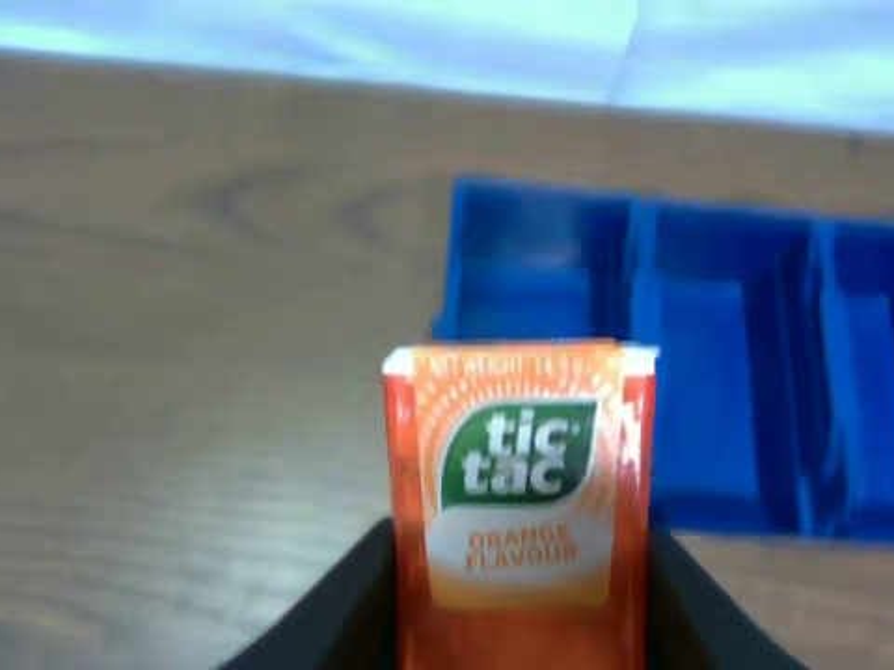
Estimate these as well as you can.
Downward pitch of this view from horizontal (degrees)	71 deg
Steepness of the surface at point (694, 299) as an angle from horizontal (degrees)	2 deg
